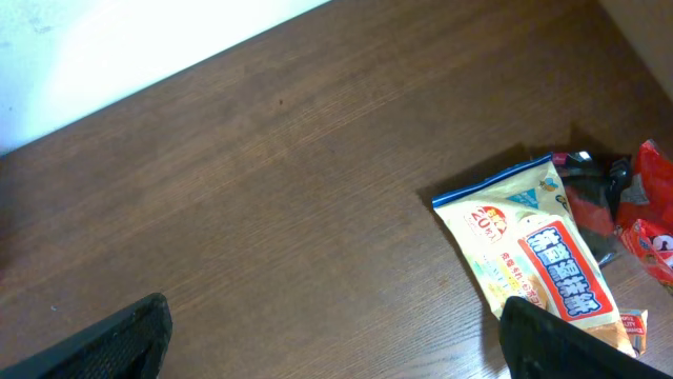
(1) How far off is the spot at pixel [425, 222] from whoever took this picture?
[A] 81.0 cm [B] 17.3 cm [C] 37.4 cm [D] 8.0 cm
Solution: [C]
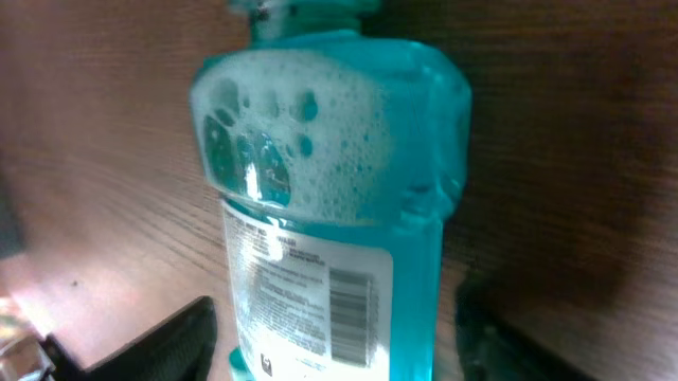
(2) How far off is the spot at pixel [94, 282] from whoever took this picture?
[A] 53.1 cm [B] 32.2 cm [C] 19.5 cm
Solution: [B]
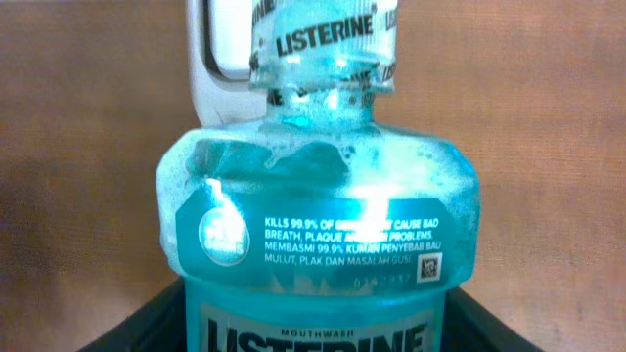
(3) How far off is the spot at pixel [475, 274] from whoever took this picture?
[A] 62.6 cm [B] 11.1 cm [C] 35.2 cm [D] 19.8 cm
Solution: [D]
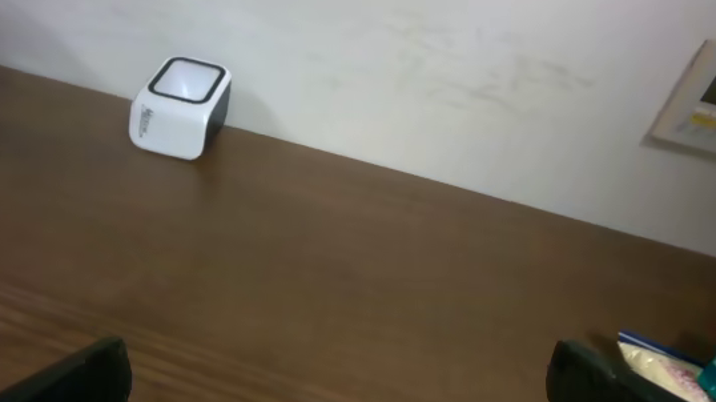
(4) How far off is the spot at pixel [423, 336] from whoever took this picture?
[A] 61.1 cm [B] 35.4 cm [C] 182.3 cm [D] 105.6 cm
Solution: [B]
